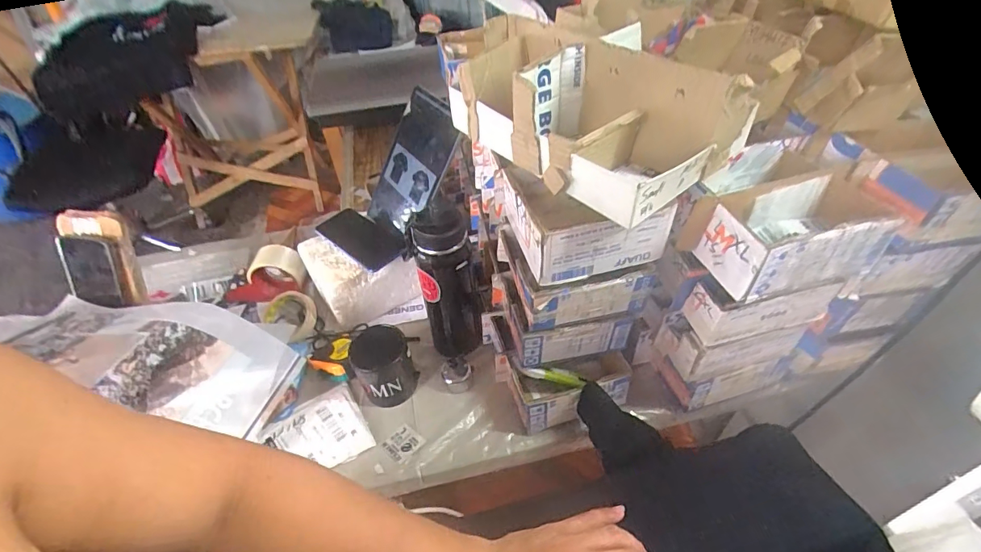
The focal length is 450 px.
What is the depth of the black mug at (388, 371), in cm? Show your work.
Edges: (369, 326), (397, 406)
Actual size ~ 12.7 cm
Size in pixels = sqrt((397 - 369)**2 + (406 - 326)**2) = 85 px
Distance = focal length * actual size / size in pixels = 450 * 12.7 / 85 = 67.2 cm
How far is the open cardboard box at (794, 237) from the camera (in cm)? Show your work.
Edges: (695, 257), (891, 212)
Actual size ~ 21.2 cm
Size in pixels = sqrt((891 - 695)**2 + (257 - 212)**2) = 201 px
Distance = focal length * actual size / size in pixels = 450 * 21.2 / 201 = 47.5 cm
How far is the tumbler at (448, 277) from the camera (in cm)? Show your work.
Edges: (431, 200), (469, 353)
Actual size ~ 23.7 cm
Size in pixels = sqrt((469 - 431)**2 + (353 - 200)**2) = 158 px
Distance = focal length * actual size / size in pixels = 450 * 23.7 / 158 = 67.5 cm
